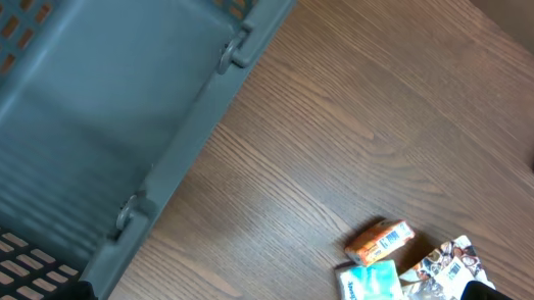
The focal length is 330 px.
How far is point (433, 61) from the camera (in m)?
0.48
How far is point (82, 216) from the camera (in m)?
0.40
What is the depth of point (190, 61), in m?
0.42
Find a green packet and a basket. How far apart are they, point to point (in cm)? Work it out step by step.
Green packet: at (369, 284), depth: about 42.5 cm
Basket: at (86, 87), depth: about 40.7 cm
Difference in the image plane: about 43.3 cm
Depth difference = 42.5 - 40.7 = 1.8 cm
Distance = sqrt(difference in the image plane^2 + depth difference^2) = sqrt(43.3^2 + 1.8^2) = 43.3 cm
